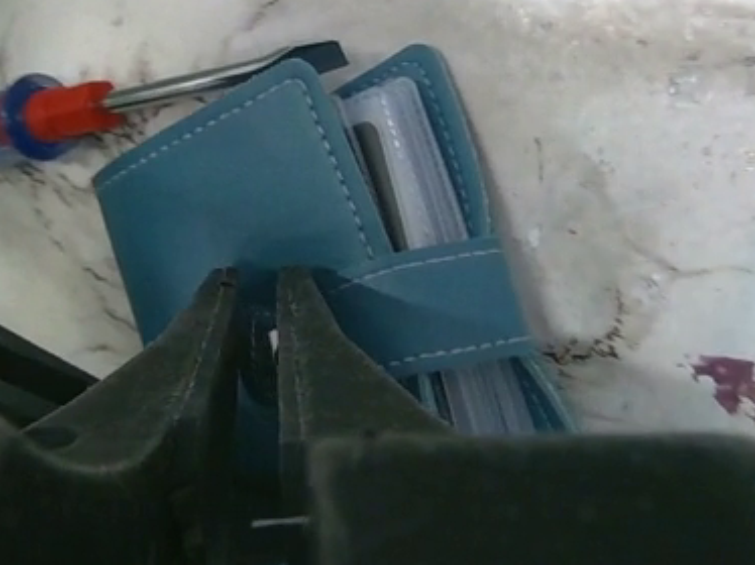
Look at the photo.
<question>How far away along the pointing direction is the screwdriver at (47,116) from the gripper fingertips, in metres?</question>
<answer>0.061 m</answer>
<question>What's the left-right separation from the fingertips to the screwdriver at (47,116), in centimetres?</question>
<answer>left by 5.6 cm</answer>
